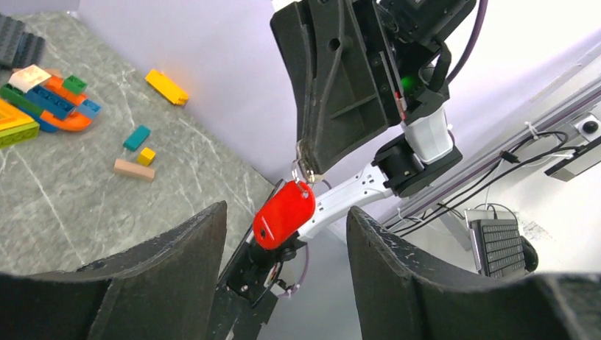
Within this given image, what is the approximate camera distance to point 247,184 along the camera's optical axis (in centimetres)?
83.4

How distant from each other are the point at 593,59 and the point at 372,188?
1.819ft

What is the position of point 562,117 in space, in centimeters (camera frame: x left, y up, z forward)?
(-53.1, 10.7, 64.1)

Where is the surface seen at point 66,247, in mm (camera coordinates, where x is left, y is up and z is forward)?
(361, -120, 483)

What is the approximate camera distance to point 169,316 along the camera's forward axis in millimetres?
84

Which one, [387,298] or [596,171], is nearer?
[387,298]

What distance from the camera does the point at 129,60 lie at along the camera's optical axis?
0.872 meters

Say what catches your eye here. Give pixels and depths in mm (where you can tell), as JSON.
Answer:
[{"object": "red keyring", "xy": [283, 213]}, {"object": "keyboard", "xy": [501, 248], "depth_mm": 695}]

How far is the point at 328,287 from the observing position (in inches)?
31.01

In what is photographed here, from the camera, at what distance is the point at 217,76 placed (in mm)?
831

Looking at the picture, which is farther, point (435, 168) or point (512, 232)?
point (512, 232)

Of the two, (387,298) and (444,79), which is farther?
(444,79)

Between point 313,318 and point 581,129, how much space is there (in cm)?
66.9

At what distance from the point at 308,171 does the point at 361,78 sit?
0.082 metres

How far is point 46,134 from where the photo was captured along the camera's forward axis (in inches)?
22.59

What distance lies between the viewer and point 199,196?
0.711 metres

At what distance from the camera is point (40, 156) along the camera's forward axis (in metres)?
0.542

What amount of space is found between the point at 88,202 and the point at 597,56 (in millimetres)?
1028
